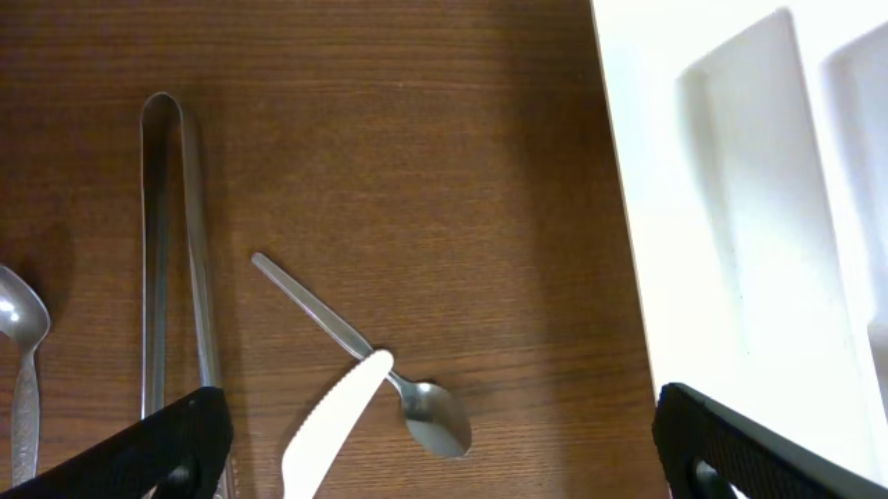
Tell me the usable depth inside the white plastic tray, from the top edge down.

~1.9 inches

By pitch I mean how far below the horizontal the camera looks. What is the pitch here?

~84 deg

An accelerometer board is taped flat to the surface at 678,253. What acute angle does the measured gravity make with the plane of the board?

~89 deg

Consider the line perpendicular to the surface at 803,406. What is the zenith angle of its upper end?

~81 deg

